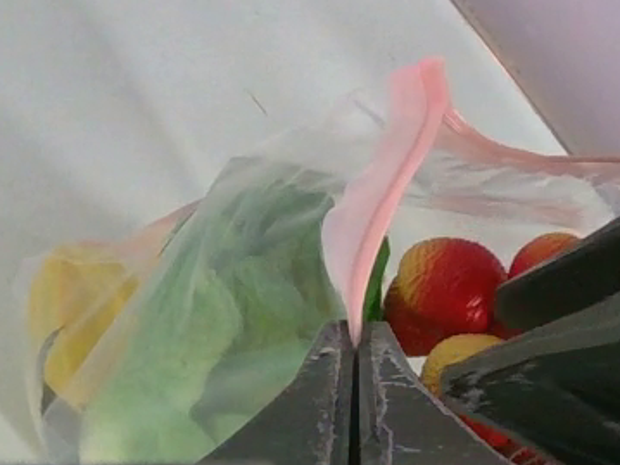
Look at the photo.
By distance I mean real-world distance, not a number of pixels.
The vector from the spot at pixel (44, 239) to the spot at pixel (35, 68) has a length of 11.9 cm.
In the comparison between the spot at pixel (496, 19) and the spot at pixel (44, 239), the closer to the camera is the spot at pixel (44, 239).
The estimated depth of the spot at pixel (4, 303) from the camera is 41.8 cm.
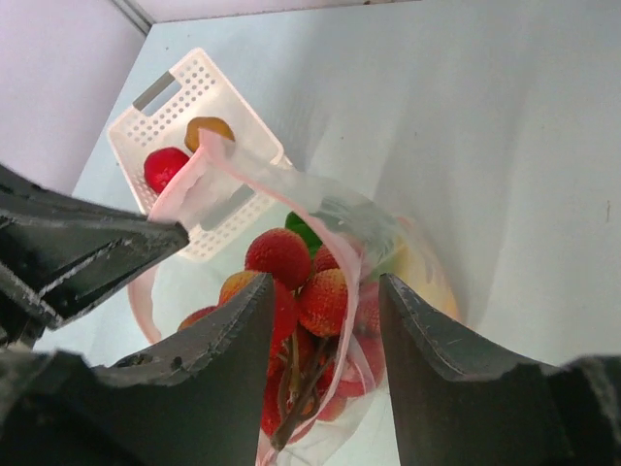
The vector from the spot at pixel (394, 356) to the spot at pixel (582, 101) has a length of 51.2 cm.
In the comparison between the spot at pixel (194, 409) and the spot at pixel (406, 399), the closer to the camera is the spot at pixel (194, 409).
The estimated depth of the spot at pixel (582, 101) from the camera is 47.9 cm.
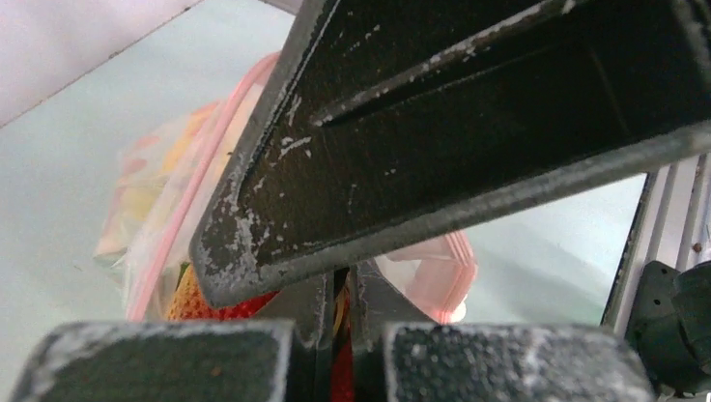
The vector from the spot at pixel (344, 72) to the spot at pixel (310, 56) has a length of 0.7 cm.
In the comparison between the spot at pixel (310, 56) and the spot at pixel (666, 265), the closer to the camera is the spot at pixel (310, 56).
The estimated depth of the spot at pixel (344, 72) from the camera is 6.8 cm.
